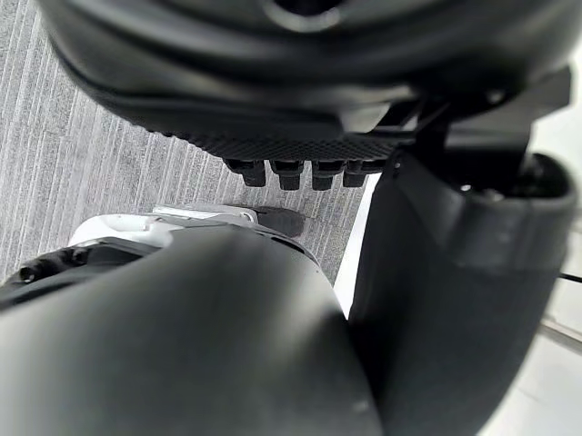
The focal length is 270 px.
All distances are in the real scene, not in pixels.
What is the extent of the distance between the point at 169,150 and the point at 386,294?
654 millimetres

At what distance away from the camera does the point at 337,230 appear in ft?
2.202

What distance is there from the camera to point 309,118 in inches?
2.05

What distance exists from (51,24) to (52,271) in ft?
0.291

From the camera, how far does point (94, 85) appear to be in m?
0.051

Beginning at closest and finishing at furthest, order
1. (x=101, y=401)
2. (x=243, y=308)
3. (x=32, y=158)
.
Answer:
(x=101, y=401)
(x=243, y=308)
(x=32, y=158)

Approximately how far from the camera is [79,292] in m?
0.069

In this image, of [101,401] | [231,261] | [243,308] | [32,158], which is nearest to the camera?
[101,401]

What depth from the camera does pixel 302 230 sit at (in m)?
0.662

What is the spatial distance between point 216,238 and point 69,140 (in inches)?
26.93

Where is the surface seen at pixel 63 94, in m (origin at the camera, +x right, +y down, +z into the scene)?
(-0.507, -0.292, 0.554)

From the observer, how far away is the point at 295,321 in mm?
75

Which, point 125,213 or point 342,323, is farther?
point 125,213

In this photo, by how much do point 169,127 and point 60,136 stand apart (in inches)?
28.86

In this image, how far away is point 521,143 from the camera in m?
0.046

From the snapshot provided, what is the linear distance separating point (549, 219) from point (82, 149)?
0.768 metres

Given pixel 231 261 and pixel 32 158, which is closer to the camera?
pixel 231 261

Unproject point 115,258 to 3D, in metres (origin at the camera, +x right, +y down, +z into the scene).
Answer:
(-0.078, 0.011, 0.111)

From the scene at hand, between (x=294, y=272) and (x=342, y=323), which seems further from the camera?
(x=294, y=272)

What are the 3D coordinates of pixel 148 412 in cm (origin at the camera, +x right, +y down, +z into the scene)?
(-2.6, 3.0, 4.5)

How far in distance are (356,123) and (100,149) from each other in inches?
28.11

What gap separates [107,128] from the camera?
57.6 centimetres

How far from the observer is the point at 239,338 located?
6.4cm
